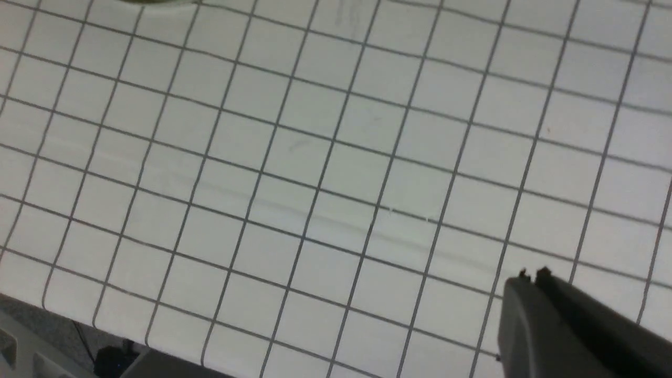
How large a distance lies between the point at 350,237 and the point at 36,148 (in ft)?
0.91

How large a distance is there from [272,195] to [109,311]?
16.6cm

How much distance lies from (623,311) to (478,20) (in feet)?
0.77

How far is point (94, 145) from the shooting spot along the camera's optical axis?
0.40m

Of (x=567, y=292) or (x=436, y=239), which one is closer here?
(x=567, y=292)

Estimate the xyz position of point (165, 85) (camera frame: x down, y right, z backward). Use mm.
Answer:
(-91, -147, -391)

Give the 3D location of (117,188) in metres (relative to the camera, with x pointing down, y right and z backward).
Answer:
(-0.007, -0.188, -0.394)

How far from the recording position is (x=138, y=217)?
0.39 metres

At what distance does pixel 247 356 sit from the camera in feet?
1.22

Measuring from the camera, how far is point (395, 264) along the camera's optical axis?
1.178 ft

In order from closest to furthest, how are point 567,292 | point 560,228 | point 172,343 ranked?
point 567,292, point 560,228, point 172,343

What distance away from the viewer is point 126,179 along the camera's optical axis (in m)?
0.39

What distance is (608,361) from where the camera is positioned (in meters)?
0.08

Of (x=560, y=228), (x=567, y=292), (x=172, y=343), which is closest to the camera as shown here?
(x=567, y=292)

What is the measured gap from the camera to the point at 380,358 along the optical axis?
0.35m

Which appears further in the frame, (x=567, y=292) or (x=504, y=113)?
(x=504, y=113)

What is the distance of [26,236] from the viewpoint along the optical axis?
40.6cm

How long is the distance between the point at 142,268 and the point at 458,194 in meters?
0.26

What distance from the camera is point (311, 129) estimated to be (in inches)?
14.87

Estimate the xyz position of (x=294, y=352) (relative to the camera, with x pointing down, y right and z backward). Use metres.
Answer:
(0.118, -0.040, -0.365)

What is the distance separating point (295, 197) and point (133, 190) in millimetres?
137

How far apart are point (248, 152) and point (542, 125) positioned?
0.23 metres
